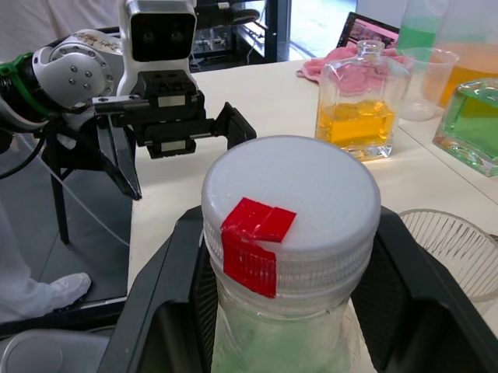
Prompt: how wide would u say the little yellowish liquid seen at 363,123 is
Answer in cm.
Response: roughly 5.5 cm

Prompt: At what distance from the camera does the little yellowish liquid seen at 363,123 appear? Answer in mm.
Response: The camera is 365 mm from the little yellowish liquid seen at 363,123.

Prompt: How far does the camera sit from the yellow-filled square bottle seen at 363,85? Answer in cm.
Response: 34.6 cm.

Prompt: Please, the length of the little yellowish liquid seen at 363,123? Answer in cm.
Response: That's around 9.3 cm.

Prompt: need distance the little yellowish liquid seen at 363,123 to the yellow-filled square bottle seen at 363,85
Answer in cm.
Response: ~4.5 cm

